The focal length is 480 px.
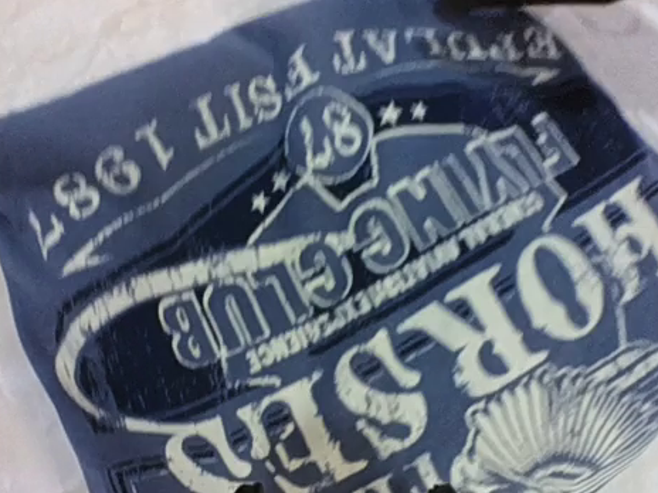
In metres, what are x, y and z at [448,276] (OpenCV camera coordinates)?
(0.041, 0.010, 0.162)

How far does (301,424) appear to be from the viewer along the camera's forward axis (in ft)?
0.492

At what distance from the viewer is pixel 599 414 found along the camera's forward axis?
0.458 ft

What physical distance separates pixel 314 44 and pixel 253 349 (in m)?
0.119

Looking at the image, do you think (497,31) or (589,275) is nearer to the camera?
(589,275)

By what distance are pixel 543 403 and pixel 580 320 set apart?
0.032m

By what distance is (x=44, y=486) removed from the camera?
15.7 centimetres

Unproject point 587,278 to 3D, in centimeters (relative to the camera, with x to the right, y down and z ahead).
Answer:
(9.3, 1.1, 15.7)

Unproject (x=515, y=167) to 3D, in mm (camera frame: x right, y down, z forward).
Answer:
(70, -30, 171)

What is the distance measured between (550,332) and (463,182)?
62mm

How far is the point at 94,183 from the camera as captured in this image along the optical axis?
0.148 metres

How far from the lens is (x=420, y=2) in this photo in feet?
0.648

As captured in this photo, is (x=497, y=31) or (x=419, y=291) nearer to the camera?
(x=419, y=291)

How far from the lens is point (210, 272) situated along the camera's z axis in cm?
16.0

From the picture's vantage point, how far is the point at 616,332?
0.149m

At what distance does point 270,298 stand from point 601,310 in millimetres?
118

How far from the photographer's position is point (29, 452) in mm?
161

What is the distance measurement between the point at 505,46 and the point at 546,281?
0.107 meters

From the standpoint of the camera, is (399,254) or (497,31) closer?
(399,254)

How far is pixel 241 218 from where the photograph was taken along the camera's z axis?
0.544 feet

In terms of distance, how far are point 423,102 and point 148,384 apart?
143mm
